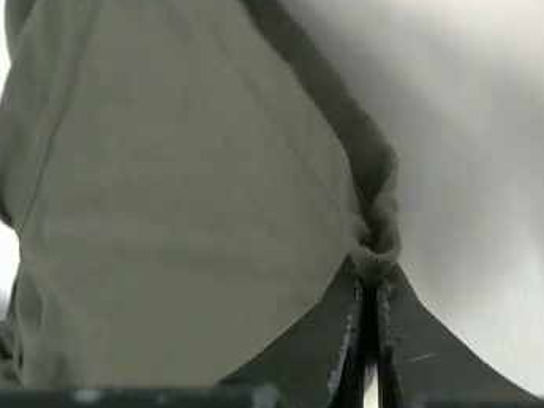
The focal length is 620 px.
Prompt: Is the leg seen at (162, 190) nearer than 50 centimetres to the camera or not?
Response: Yes.

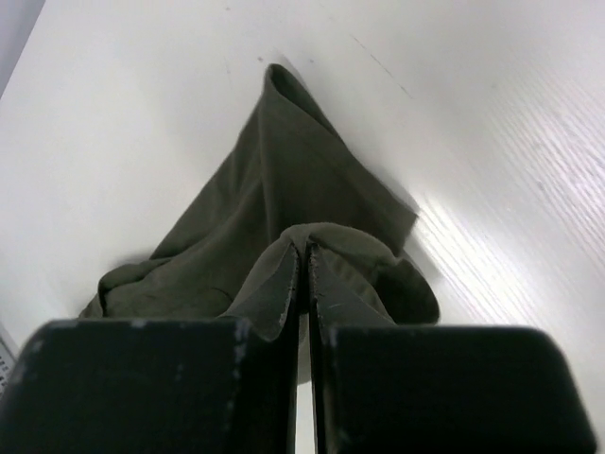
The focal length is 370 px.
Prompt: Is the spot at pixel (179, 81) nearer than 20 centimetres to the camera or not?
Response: No.

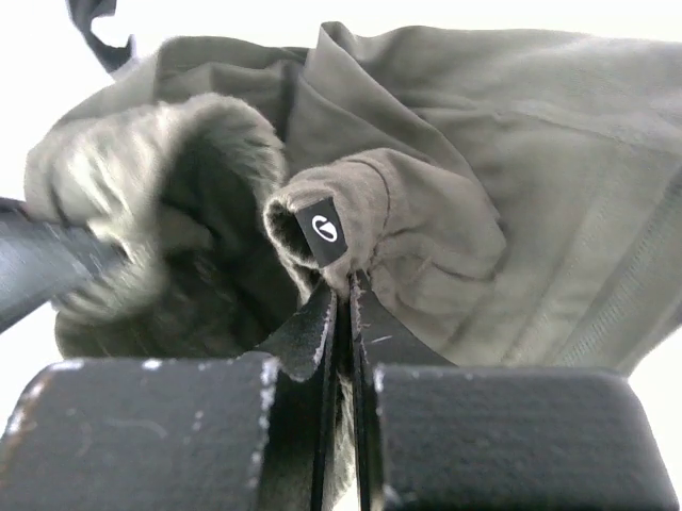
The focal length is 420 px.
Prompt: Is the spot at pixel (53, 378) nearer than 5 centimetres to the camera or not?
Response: Yes.

